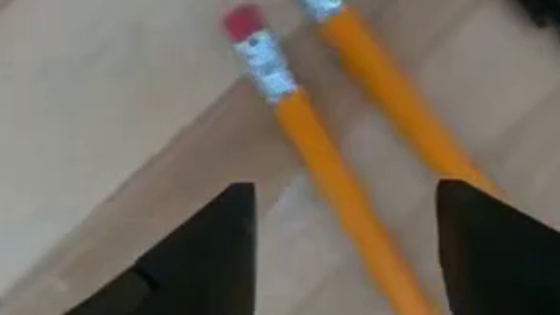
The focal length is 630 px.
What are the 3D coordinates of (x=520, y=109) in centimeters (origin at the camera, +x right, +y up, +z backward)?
(5.3, 1.1, -13.8)

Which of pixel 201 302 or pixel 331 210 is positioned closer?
pixel 201 302

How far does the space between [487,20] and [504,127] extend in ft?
0.08

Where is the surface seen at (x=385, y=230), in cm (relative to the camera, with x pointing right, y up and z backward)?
(2.4, -1.6, -14.4)

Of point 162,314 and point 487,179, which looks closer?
point 162,314

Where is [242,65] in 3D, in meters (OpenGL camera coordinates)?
(-0.008, 0.019, -0.131)

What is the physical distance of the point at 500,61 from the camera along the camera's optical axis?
0.440ft

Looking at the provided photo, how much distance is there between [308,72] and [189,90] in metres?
0.03

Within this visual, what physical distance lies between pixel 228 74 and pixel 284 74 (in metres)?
0.01

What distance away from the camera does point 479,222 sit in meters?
0.09

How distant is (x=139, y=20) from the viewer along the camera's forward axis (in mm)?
127

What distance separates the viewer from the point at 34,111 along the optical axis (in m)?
0.13

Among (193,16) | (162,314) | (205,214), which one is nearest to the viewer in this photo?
(162,314)

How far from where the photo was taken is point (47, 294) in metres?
0.14

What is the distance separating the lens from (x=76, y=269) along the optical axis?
0.14 meters

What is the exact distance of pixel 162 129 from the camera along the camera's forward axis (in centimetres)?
13.4

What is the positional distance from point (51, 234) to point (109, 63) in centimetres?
4.0

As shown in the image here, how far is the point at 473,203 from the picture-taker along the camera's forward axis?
95 mm

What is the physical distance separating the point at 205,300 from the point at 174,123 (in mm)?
70

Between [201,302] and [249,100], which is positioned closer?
[201,302]

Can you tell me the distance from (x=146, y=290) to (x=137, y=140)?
69 mm

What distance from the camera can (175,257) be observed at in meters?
0.08

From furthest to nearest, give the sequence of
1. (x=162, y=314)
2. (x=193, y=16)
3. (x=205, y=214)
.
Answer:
(x=193, y=16), (x=205, y=214), (x=162, y=314)
